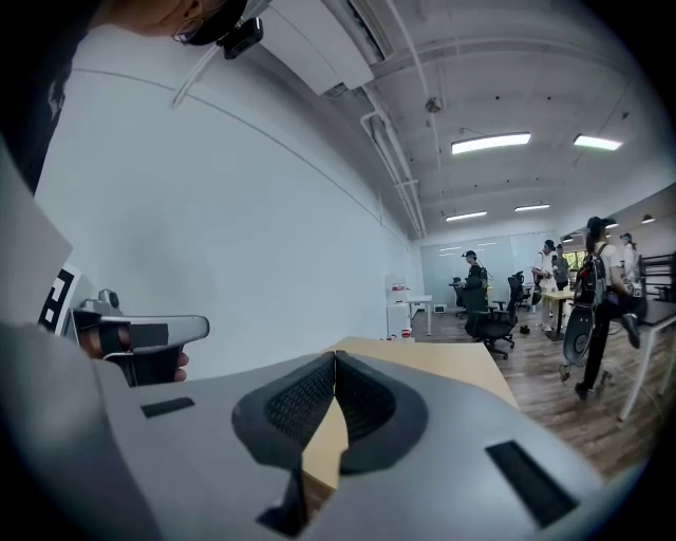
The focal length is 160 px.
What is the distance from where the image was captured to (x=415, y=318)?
4.080 m

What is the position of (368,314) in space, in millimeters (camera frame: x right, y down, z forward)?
(308, 451, 1622)

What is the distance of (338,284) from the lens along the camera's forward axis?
1.206 m

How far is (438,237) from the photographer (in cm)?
437.3

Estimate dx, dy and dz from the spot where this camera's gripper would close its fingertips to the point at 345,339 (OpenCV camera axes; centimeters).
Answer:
(6.3, 48.1, 108.0)

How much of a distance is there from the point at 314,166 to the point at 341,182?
0.391 m

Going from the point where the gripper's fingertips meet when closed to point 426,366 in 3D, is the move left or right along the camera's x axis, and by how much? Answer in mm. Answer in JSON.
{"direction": "right", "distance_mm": 441}

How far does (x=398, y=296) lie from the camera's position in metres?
2.097

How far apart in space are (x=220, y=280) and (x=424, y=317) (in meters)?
4.742

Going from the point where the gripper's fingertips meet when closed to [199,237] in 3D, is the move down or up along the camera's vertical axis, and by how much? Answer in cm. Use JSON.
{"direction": "up", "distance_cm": 17.6}

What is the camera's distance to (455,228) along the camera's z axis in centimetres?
412.9

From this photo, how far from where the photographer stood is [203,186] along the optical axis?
0.464 m

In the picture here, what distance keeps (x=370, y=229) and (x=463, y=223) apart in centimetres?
411.8

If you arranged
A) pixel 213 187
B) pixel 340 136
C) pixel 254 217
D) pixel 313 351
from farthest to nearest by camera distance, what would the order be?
pixel 340 136
pixel 313 351
pixel 254 217
pixel 213 187

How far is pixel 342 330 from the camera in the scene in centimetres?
120.4

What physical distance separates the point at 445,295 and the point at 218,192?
5326mm

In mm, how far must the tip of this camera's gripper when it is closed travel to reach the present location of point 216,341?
617

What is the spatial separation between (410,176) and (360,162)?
0.742 m

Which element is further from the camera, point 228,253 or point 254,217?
point 254,217

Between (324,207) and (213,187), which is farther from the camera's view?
(324,207)

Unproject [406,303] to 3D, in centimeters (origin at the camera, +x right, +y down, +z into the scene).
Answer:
(93.2, 44.9, 208.4)

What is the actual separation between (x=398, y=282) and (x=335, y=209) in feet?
4.480

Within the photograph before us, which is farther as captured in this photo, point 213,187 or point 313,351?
point 313,351

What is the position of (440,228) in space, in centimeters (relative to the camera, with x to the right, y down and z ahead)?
(315.4, -131.5, 434.4)

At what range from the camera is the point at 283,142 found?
0.815 metres

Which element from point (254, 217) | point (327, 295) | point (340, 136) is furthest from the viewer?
point (340, 136)

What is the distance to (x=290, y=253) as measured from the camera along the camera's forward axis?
0.839 meters
